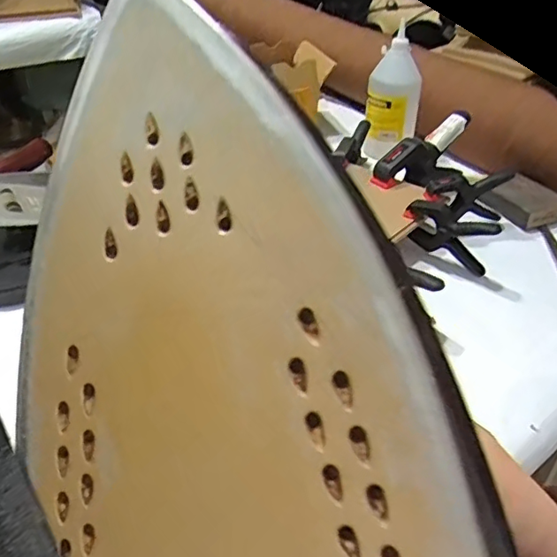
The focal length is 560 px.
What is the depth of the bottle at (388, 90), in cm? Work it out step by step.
Edge pixels: (403, 20), (386, 153)
Physical span ≈ 20.7 cm
Span in the image = √((403 − 386)² + (153 − 20)²) = 134 px
Distance = focal length × physical span / span in the image = 560 × 20.7 / 134 = 86.5 cm
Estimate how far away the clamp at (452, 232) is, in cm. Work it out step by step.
Edge pixels: (414, 200), (499, 234)
Physical span ≈ 10.6 cm
Span in the image = √((499 − 414)² + (234 − 200)²) = 92 px
Distance = focal length × physical span / span in the image = 560 × 10.6 / 92 = 64.5 cm
